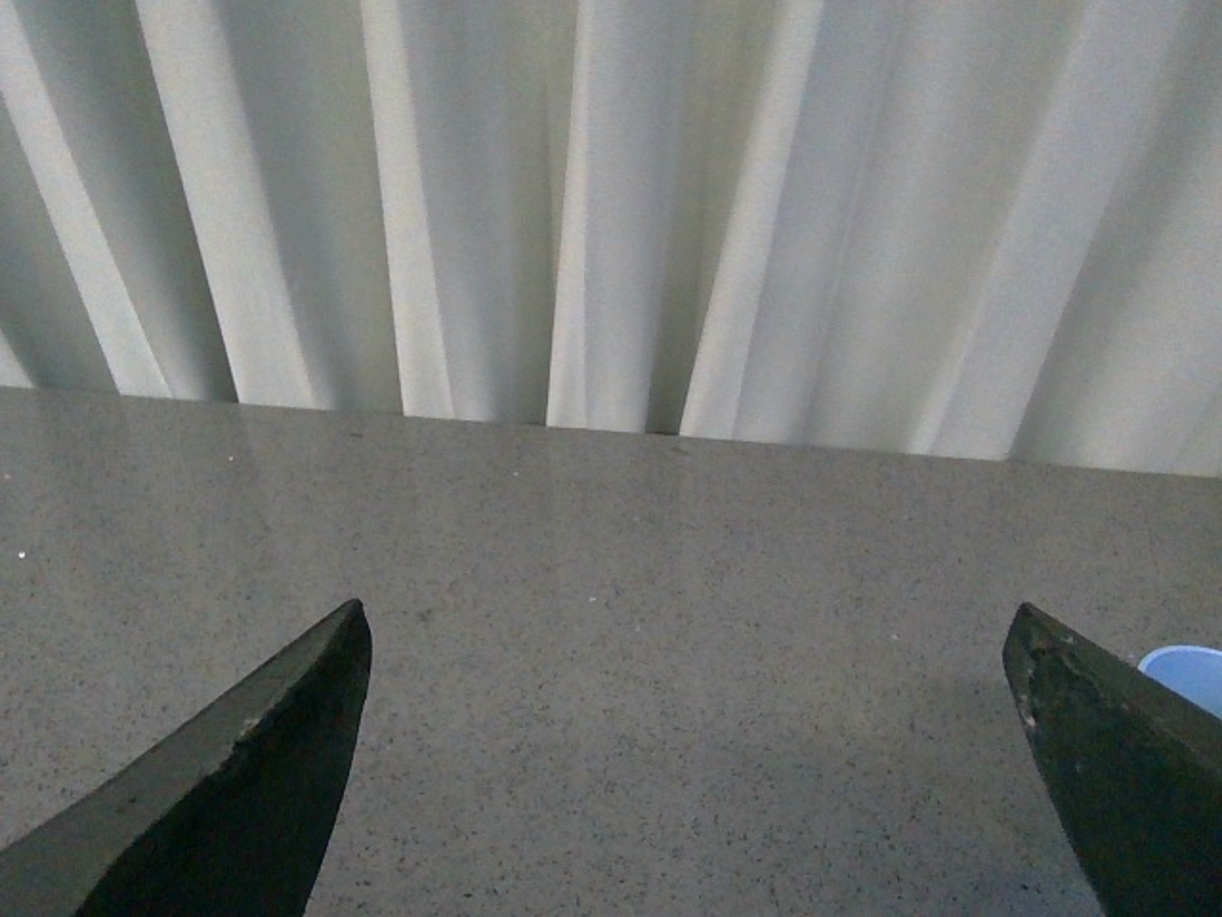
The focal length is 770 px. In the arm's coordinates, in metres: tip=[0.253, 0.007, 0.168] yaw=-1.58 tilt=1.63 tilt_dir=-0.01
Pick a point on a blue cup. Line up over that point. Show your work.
Blue cup: at (1190, 669)
Where the gripper would land: below the image
Offset right in the image ≈ 0.245 m
Offset up in the image ≈ 0.170 m
Image right, in the arm's axes = (cos(yaw), sin(yaw)) = (cos(-1.58), sin(-1.58)) = (-0.009, -1.000)
Image up, in the arm's axes = (-sin(yaw), cos(yaw)) = (1.000, -0.009)
Move = offset right * image right + offset up * image up = 0.245 * (-0.009, -1.000) + 0.170 * (1.000, -0.009) = (0.168, -0.247) m
Goal = tip + move = (0.253, 0.007) + (0.168, -0.247) = (0.421, -0.240) m
Distance to move = sqrt(0.168^2 + (-0.247)^2) = 0.299 m
Already lined up (within 0.02 m)? 0.299 >= 0.02, so no
